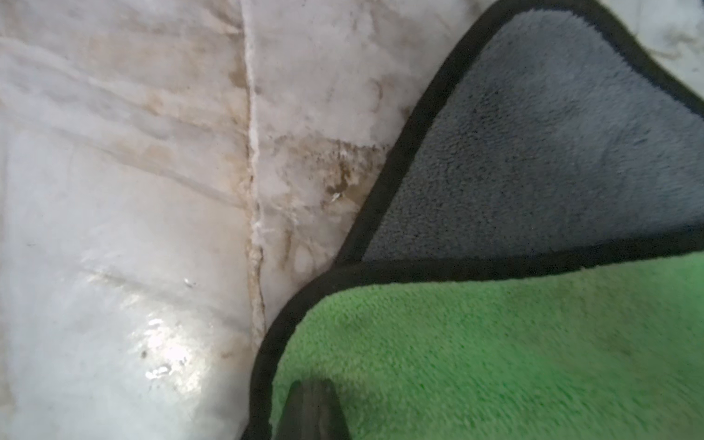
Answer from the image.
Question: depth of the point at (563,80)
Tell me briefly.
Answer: Measured from the camera, the point at (563,80) is 0.131 m away.

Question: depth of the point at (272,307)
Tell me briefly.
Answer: Measured from the camera, the point at (272,307) is 0.106 m away.

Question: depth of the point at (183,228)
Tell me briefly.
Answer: Measured from the camera, the point at (183,228) is 0.100 m away.

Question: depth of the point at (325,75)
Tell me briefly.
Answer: Measured from the camera, the point at (325,75) is 0.112 m away.

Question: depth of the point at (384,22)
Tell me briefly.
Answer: Measured from the camera, the point at (384,22) is 0.117 m away.

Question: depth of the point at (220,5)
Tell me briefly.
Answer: Measured from the camera, the point at (220,5) is 0.104 m away.

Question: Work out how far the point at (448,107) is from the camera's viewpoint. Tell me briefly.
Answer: The point at (448,107) lies at roughly 0.121 m from the camera.

